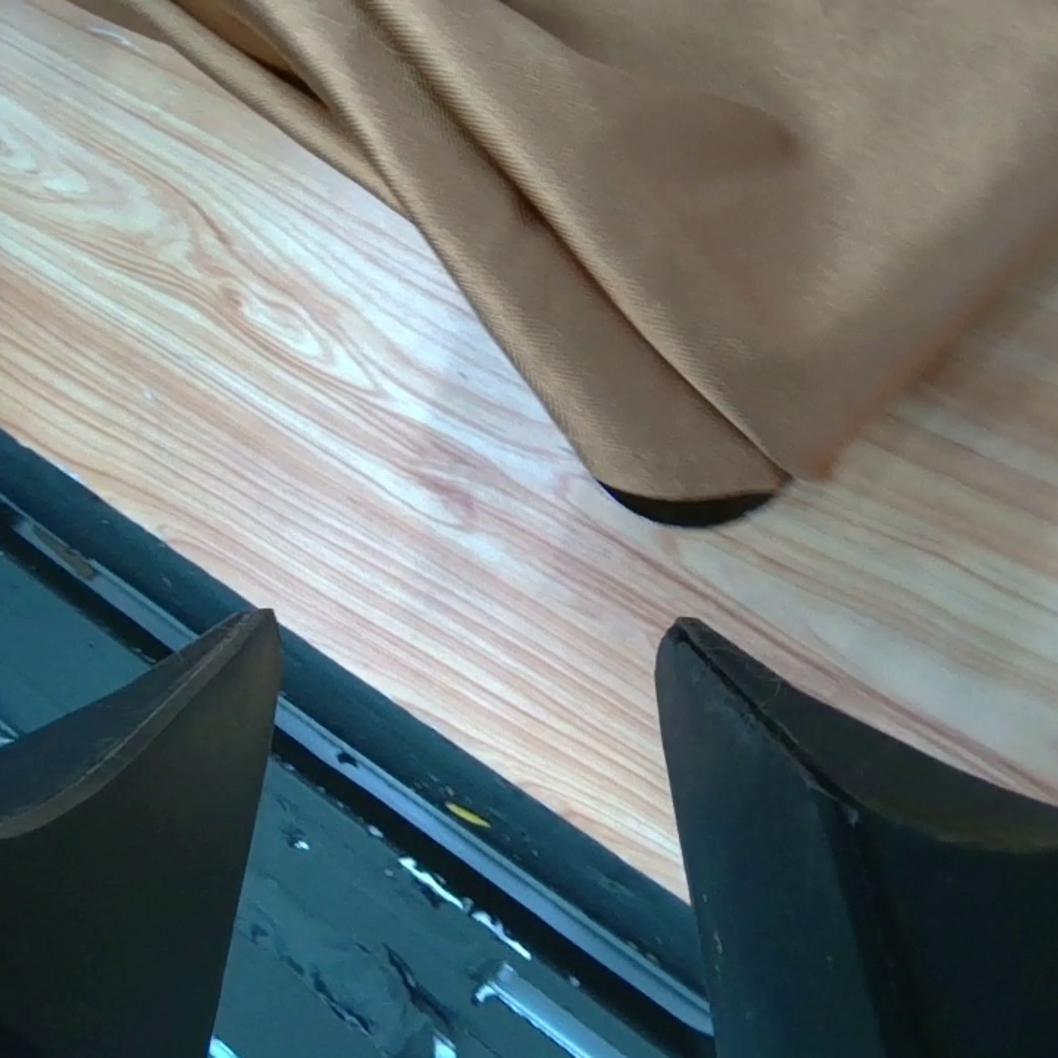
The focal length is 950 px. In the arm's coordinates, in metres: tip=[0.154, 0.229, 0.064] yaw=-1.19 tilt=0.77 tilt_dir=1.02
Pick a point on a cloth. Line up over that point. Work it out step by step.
Cloth: pixel (731, 188)
Going straight down, the gripper lands at: (596, 543)
Offset right in the picture ≈ 0.026 m
Offset up in the picture ≈ 0.067 m
Picture right, in the arm's axes = (cos(yaw), sin(yaw)) = (cos(-1.19), sin(-1.19)) = (0.372, -0.928)
Picture up, in the arm's axes = (-sin(yaw), cos(yaw)) = (0.928, 0.372)
Move = offset right × picture right + offset up × picture up = 0.026 × (0.372, -0.928) + 0.067 × (0.928, 0.372) = (0.072, 0.001) m
Goal = tip + move = (0.154, 0.229) + (0.072, 0.001) = (0.226, 0.230) m
Distance to move = √(0.072² + 0.001²) = 0.072 m
Already lined up (within 0.02 m)? 0.072 ≥ 0.02, so no
